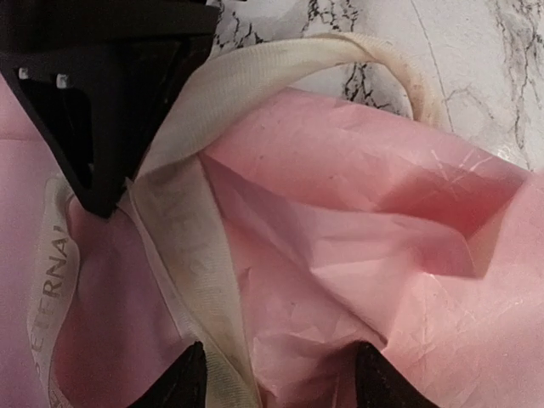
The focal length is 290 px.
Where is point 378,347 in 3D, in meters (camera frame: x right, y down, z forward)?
(0.036, 0.049, 0.090)

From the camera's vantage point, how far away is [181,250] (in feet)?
0.323

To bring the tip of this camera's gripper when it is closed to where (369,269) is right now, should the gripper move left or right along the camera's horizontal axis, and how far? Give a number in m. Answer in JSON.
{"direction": "right", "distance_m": 0.029}

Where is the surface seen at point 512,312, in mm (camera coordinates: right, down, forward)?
(97, 42, 85)

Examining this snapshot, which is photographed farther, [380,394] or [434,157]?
[434,157]

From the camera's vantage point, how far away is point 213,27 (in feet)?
0.246

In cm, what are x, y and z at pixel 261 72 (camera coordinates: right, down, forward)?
(-0.6, -5.1, 9.9)

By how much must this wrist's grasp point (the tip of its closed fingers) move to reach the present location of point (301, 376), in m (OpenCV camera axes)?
(0.008, 0.008, 0.000)

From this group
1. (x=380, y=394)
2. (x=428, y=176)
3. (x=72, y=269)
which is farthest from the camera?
(x=72, y=269)

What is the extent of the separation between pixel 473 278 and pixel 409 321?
0.104ft

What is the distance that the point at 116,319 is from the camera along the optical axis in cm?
10.5

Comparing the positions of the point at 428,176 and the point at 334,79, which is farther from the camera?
the point at 334,79

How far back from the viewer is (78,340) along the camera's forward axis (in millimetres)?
101

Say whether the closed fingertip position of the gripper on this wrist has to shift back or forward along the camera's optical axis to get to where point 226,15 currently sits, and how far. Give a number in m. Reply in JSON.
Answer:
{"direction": "forward", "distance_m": 0.026}

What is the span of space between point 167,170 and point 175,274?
39mm

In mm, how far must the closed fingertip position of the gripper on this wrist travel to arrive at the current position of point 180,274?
47

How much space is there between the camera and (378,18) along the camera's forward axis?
105mm

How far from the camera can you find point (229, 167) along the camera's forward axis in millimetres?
104

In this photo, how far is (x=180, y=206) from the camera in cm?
10.1

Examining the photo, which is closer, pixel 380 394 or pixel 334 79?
pixel 380 394

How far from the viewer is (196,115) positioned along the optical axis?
9.7 cm

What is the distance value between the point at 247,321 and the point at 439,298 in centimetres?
7.1

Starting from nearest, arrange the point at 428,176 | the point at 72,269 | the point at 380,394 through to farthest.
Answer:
the point at 380,394 → the point at 428,176 → the point at 72,269

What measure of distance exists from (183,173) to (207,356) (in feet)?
0.226

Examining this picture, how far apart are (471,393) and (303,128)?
0.127 m

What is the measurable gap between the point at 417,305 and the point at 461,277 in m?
0.022

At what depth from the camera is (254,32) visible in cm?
11.5
